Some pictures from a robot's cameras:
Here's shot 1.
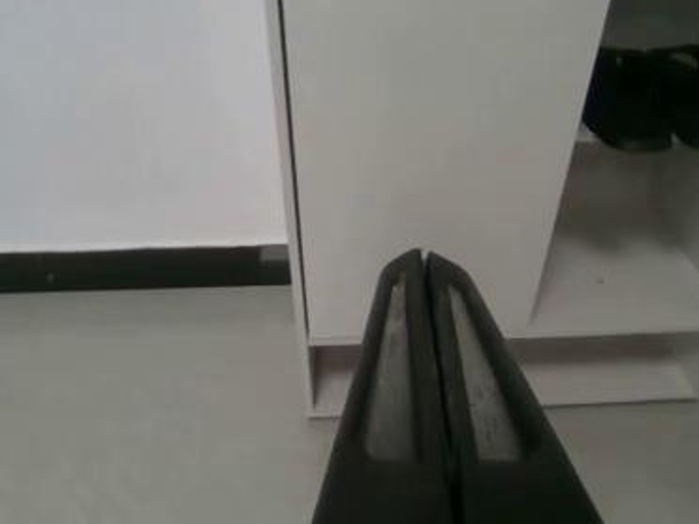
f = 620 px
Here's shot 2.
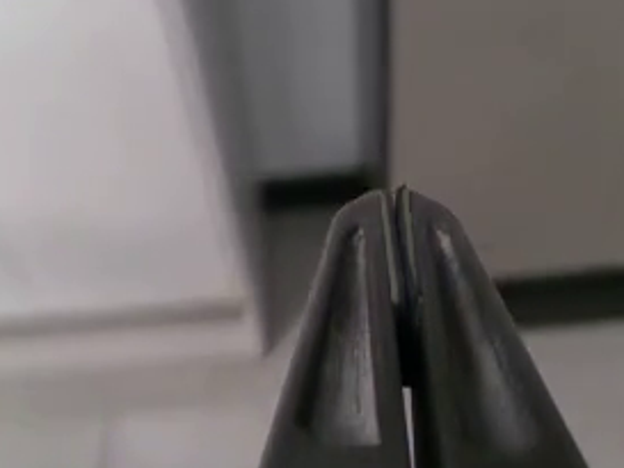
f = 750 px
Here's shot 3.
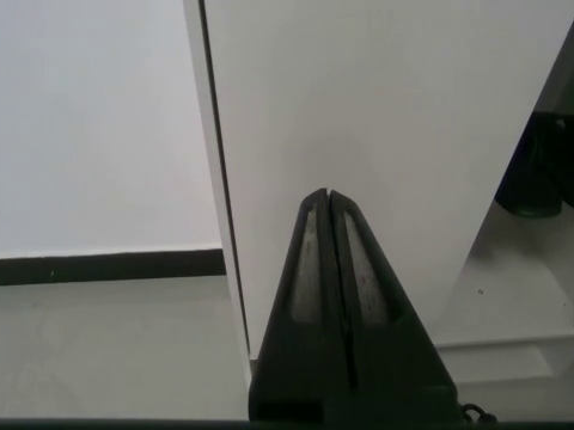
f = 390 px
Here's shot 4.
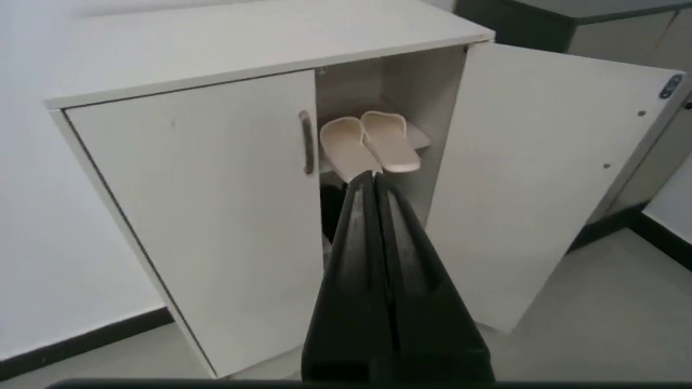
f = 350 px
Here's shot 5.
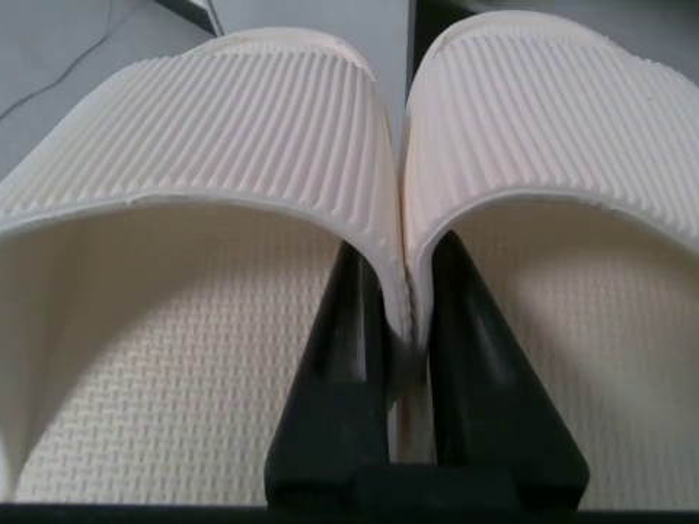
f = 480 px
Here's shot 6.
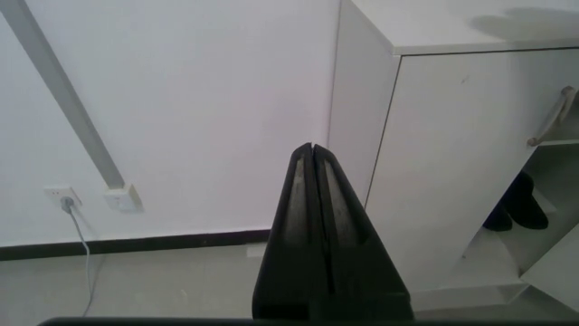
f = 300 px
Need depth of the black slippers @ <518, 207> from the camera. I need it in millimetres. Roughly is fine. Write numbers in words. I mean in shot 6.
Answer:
seven hundred forty millimetres
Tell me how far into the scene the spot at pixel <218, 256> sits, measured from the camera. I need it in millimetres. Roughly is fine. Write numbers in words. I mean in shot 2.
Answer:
nine hundred ninety-five millimetres
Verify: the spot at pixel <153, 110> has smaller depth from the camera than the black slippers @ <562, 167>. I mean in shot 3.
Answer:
no
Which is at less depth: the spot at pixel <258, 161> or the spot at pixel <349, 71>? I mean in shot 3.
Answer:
the spot at pixel <349, 71>
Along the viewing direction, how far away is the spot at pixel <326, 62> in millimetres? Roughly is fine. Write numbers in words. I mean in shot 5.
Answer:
one hundred fifty-two millimetres
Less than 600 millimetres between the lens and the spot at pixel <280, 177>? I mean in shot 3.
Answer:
yes
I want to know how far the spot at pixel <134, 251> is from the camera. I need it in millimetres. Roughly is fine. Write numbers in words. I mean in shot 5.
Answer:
one hundred thirty millimetres
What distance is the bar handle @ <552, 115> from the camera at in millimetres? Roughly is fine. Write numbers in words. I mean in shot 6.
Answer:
four hundred thirty-five millimetres
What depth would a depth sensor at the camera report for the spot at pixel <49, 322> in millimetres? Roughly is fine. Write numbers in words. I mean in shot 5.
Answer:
one hundred twenty-five millimetres
